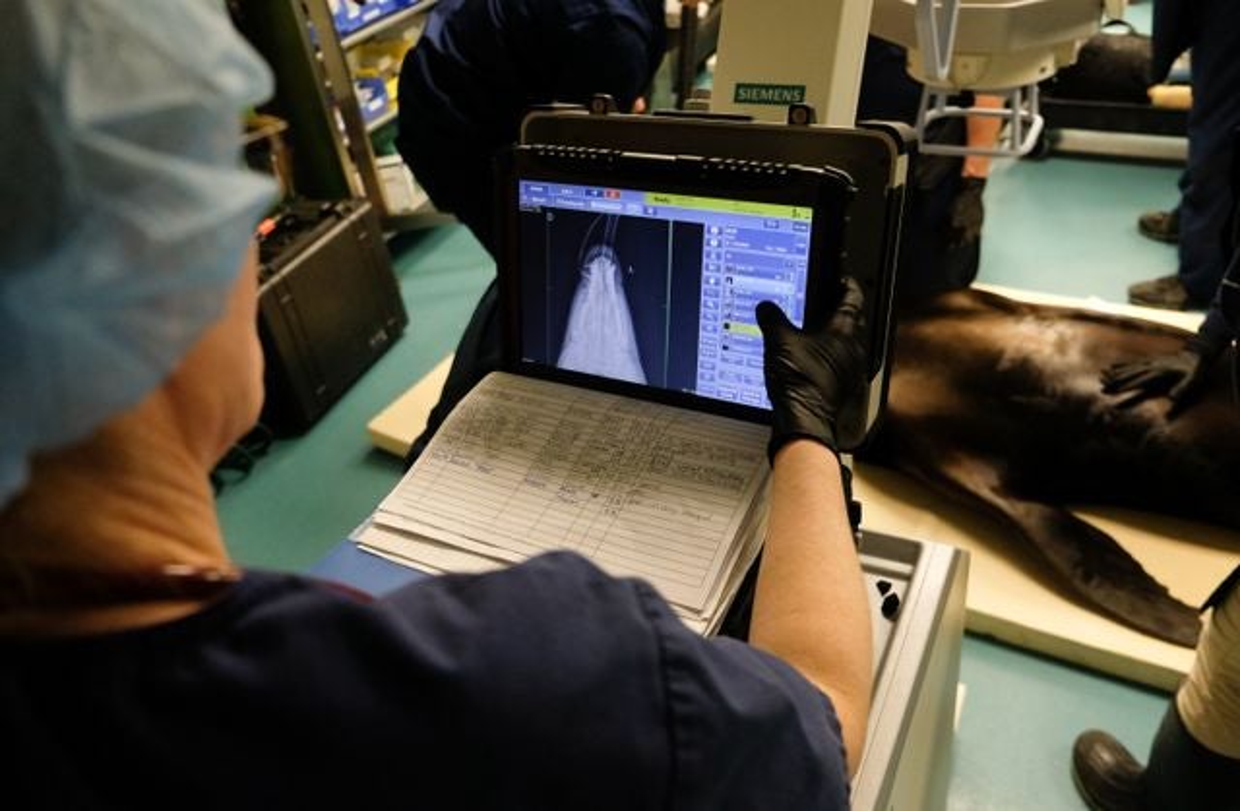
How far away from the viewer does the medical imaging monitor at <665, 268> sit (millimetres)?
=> It's roughly 884 mm from the lens.
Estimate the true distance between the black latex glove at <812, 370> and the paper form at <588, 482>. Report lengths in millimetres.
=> 204 mm
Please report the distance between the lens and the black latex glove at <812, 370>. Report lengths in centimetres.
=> It's about 82.0 cm away.
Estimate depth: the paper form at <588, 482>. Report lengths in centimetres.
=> Approximately 89.8 cm.
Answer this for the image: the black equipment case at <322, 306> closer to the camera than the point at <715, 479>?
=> nope
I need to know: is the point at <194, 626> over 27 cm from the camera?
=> yep
